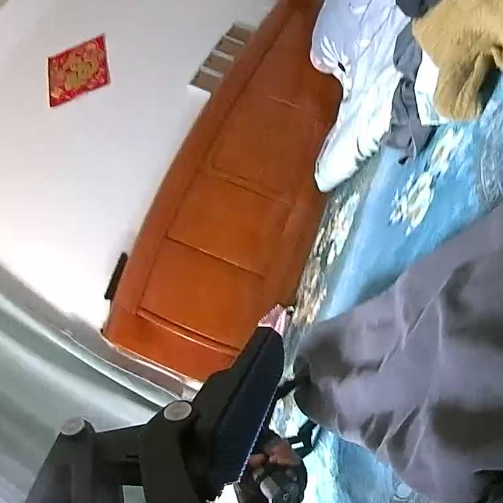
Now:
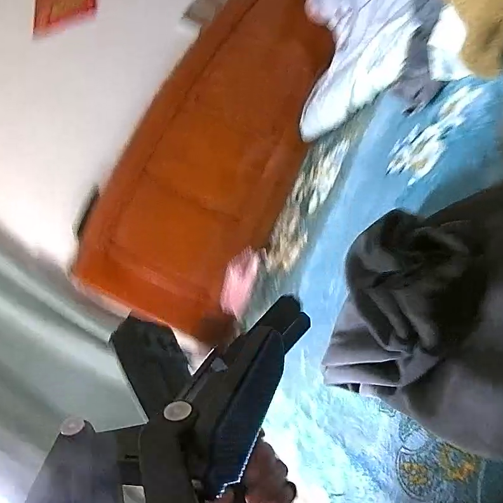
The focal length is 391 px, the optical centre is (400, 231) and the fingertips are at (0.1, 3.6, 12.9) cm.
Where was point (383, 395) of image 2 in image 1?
[373, 447]
